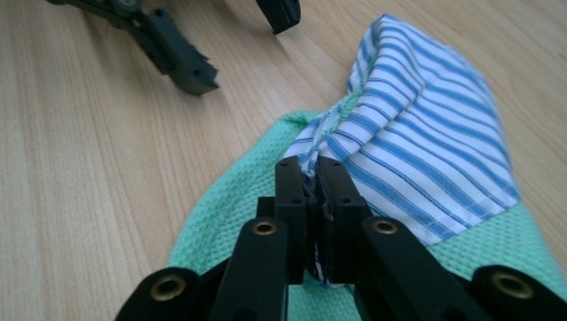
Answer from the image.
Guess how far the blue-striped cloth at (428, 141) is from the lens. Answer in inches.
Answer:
4.8
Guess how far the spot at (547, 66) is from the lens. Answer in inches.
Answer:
8.1
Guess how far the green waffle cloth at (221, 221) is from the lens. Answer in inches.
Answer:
3.8
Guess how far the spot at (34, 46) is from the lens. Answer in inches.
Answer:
6.0
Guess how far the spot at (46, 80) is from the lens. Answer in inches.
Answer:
5.6
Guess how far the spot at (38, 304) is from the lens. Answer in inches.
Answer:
3.9
